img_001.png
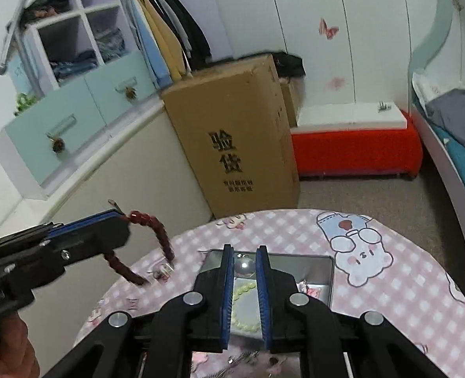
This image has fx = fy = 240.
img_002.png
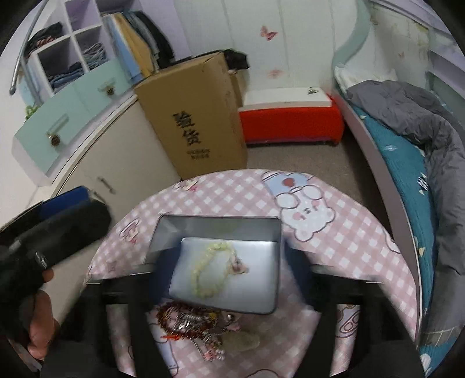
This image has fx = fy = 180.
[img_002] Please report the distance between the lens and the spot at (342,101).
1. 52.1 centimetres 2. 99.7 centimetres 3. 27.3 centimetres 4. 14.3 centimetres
2
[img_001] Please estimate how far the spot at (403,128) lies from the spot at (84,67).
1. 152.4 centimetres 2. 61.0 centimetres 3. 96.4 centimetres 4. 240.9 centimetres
1
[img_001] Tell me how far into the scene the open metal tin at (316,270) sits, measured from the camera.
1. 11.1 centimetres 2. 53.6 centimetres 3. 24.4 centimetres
3
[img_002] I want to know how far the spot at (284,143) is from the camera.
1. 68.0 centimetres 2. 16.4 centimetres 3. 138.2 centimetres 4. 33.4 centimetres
3
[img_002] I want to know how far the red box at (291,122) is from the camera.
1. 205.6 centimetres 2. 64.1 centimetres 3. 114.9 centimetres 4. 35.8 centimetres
3
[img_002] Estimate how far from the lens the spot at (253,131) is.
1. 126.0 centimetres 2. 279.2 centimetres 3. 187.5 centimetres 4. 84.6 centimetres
1
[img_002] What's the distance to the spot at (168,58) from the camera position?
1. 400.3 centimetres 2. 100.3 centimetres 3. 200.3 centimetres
2
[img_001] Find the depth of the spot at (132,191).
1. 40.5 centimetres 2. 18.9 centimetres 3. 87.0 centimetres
3
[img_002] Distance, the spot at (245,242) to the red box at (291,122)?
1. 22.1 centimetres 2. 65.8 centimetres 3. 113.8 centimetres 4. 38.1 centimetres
3
